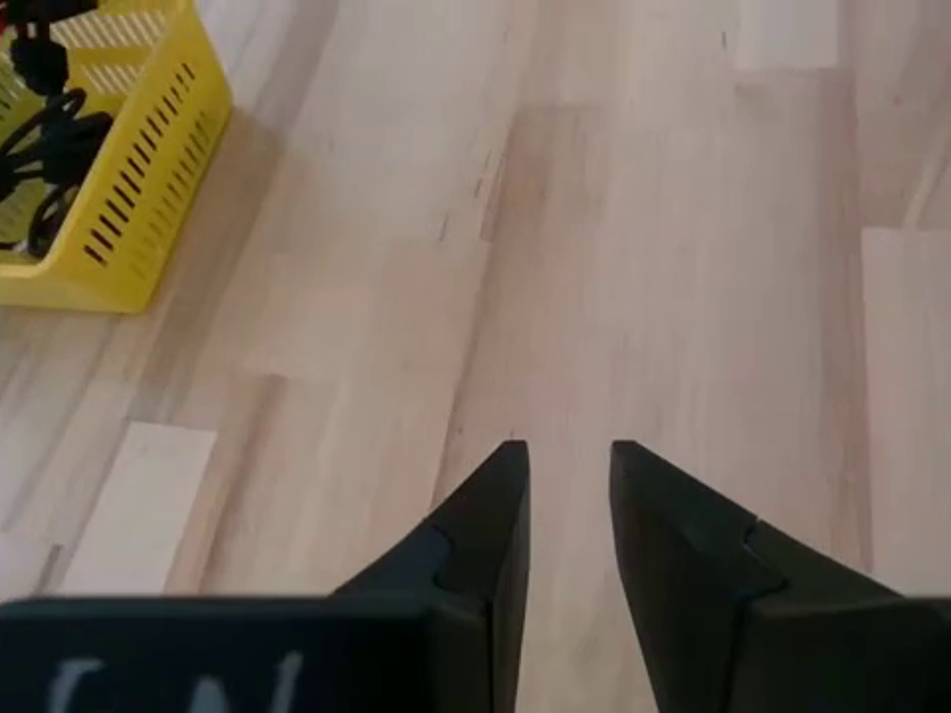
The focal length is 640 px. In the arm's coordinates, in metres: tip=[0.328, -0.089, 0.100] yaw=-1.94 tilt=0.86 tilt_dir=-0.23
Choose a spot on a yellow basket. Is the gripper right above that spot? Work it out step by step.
Yellow basket: at (149, 78)
Spot straight below the gripper: (601, 584)
Error right in the picture ≈ -0.168 m
Error up in the picture ≈ 0.191 m
Picture right, in the arm's axes = (cos(yaw), sin(yaw)) = (cos(-1.94), sin(-1.94)) = (-0.361, -0.933)
Picture up, in the arm's axes = (-sin(yaw), cos(yaw)) = (0.933, -0.361)
Move = error right * picture right + error up * picture up = -0.168 * (-0.361, -0.933) + 0.191 * (0.933, -0.361) = (0.239, 0.088) m
Goal = tip + move = (0.328, -0.089) + (0.239, 0.088) = (0.567, -0.001) m
Distance to move = sqrt(0.239^2 + 0.088^2) = 0.255 m
Lined up (within 0.02 m)? 0.255 >= 0.02, so no
